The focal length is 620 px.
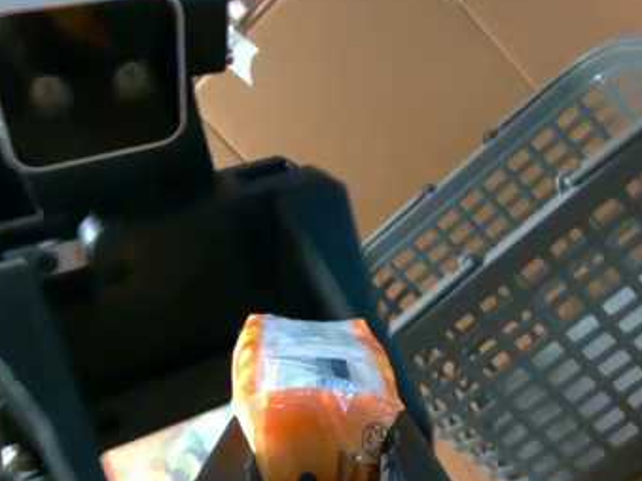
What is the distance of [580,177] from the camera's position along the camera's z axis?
1.500ft

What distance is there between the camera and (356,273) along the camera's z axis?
0.155 m

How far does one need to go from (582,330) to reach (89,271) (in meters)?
0.452

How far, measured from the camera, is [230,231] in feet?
0.562

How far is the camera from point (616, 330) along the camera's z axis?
0.512 metres

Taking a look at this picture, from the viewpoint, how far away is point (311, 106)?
0.906 meters

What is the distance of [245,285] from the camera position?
0.596 ft

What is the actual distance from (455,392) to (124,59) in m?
0.459

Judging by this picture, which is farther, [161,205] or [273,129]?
[273,129]

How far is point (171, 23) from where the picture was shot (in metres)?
0.136

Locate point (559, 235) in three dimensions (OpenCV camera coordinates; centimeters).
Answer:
(18.4, -0.4, 47.6)

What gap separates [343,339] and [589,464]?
55.2 centimetres

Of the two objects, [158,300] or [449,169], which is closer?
[158,300]

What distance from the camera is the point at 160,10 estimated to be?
0.133 meters

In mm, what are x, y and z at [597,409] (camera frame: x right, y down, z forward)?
(241, 148, 540)

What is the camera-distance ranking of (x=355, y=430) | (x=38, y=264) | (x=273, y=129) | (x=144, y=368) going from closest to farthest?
(x=355, y=430)
(x=38, y=264)
(x=144, y=368)
(x=273, y=129)

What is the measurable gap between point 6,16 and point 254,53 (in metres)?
0.805

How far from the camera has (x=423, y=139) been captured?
91.0 centimetres

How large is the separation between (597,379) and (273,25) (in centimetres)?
63.4

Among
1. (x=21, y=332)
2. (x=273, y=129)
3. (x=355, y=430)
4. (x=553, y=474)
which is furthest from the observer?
(x=273, y=129)

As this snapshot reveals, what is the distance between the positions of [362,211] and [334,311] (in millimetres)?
797

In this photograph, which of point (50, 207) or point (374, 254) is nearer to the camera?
point (50, 207)

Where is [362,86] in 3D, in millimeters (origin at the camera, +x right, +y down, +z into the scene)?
(60, -225, 895)
